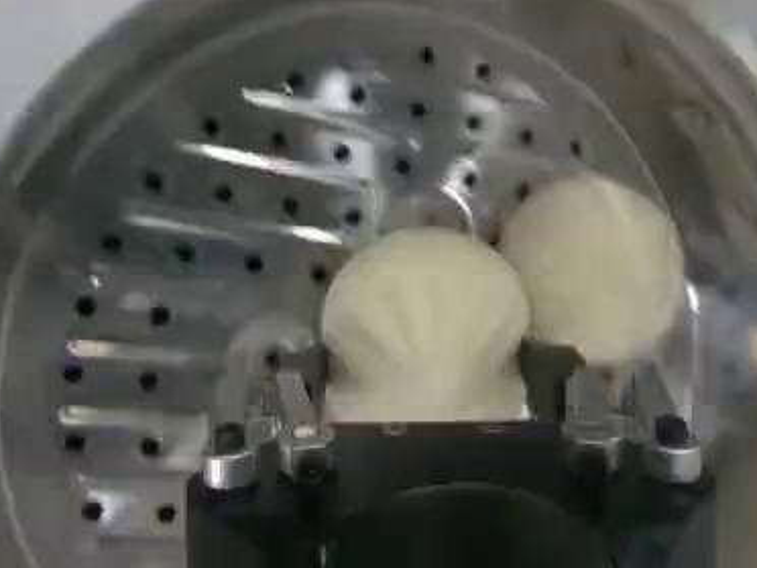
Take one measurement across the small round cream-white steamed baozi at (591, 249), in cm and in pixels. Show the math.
True size ≈ 7.0 cm
Opposite edges: (563, 179), (634, 357)
Size in the image = √((634 − 563)² + (357 − 179)²) = 192 px
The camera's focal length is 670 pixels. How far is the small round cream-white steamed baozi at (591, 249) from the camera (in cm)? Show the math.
Distance = focal length × true size / size in the image = 670 × 7.0 / 192 = 24.4 cm
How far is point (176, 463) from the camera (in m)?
0.23
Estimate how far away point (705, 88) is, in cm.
22.5
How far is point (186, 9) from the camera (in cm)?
17.1
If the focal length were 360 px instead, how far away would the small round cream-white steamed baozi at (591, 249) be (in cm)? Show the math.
Distance = focal length × true size / size in the image = 360 × 7.0 / 192 = 13.1 cm
